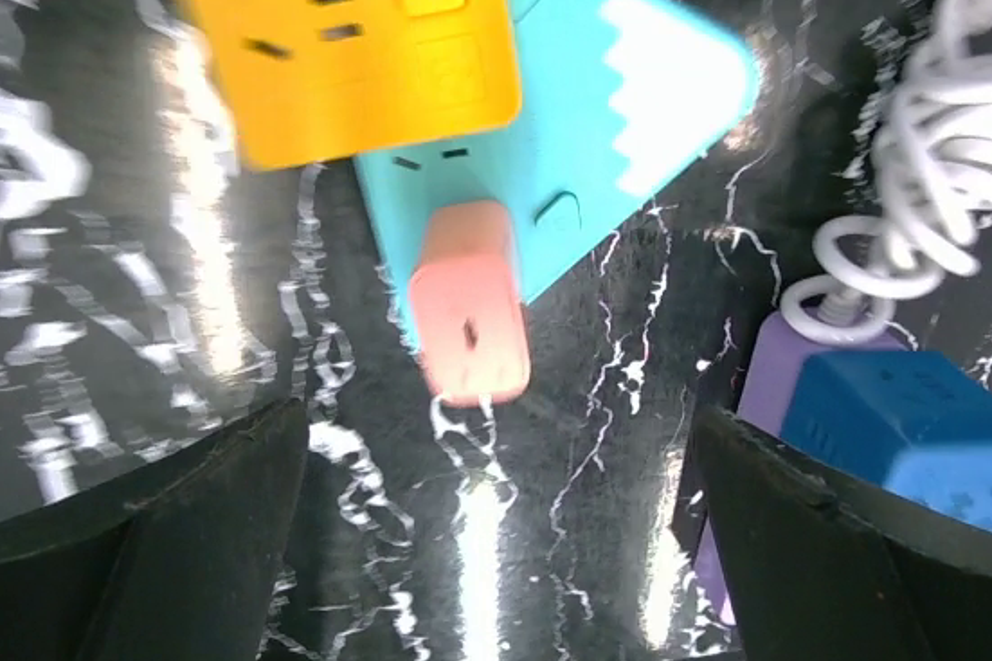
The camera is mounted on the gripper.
If I drag the yellow power strip at (350, 8) straight away from the teal power strip at (638, 80), which way does it move in the image, left or right?
Left

If the image were mirrored left-to-right, which side would the yellow power strip at (350, 8) be on relative to the teal power strip at (638, 80), left or right?
Right

